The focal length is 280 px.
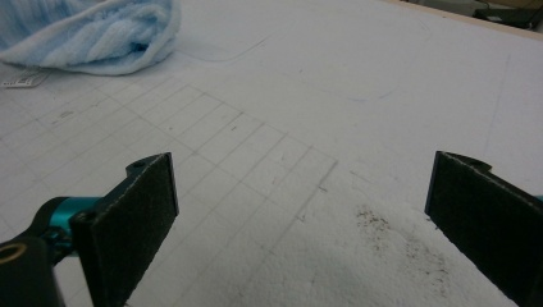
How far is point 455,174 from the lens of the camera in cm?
8.1

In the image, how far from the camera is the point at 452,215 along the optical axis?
0.271 feet

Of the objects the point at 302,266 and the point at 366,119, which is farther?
the point at 366,119

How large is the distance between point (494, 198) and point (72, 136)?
0.749 feet

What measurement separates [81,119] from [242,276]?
16.5 cm

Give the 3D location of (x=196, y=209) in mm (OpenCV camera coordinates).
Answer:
(-41, 31, 153)

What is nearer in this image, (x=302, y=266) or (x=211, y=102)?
(x=302, y=266)

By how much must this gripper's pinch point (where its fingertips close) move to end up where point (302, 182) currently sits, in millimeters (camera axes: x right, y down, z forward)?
(10, 11, 53)

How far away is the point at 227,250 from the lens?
0.138 metres

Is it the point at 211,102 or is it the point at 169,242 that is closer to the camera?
the point at 169,242

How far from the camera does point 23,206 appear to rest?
0.154 metres

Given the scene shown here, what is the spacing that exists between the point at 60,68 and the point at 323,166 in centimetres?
23.9

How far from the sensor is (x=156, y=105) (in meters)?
0.212

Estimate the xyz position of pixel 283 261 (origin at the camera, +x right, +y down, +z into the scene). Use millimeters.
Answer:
(6, 52, 134)

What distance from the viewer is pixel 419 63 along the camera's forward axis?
0.250 meters

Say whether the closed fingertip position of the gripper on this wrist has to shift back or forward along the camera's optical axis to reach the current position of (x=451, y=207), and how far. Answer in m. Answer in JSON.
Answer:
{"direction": "back", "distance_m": 0.029}

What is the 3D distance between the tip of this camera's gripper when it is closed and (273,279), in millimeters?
55

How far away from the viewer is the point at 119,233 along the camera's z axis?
6.4 centimetres

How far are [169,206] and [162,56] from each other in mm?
203

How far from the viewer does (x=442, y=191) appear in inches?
3.40

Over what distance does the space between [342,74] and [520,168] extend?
0.138m

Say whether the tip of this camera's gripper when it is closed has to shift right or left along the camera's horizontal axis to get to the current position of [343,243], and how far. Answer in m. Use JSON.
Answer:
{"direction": "right", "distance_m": 0.028}

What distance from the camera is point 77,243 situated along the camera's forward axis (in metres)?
0.056

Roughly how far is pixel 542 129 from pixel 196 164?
0.782 feet

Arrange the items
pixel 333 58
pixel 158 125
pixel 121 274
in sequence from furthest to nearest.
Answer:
pixel 333 58
pixel 158 125
pixel 121 274

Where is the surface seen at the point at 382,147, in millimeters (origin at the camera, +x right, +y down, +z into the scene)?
(73, -4, 183)

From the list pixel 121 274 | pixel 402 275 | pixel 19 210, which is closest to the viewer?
pixel 121 274
